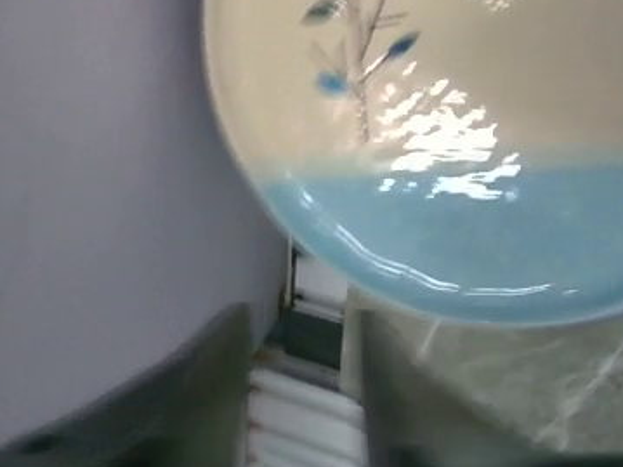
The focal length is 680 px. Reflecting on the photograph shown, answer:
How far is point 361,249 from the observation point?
27.6 centimetres

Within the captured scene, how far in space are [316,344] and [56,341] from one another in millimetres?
177

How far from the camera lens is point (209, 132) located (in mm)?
314

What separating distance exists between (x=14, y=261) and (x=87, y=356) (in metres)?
0.062

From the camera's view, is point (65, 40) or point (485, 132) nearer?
point (65, 40)

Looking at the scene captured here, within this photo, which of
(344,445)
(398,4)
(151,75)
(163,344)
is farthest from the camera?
(344,445)

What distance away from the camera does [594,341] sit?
1.042ft

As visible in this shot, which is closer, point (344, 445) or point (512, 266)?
point (512, 266)

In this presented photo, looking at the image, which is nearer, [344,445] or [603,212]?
[603,212]

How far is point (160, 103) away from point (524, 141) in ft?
0.470

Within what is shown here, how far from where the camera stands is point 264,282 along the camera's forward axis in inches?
16.04

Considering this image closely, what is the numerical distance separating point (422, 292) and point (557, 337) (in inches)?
3.69

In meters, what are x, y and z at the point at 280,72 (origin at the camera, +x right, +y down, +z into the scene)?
(-0.012, -0.061, 0.260)

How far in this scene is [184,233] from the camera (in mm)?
317

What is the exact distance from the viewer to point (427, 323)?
351 mm

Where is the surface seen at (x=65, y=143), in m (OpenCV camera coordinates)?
(-0.084, -0.031, 0.233)

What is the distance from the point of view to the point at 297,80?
0.260 meters

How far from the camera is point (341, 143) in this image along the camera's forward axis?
0.264 meters

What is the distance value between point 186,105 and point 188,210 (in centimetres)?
5.0

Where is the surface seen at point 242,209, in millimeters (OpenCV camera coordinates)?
(-37, -13, 363)

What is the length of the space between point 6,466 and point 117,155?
0.673 feet

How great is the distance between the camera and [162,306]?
314mm

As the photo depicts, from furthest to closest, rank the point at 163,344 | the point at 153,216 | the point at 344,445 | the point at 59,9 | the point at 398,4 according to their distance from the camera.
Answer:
the point at 344,445 > the point at 153,216 > the point at 398,4 > the point at 59,9 > the point at 163,344
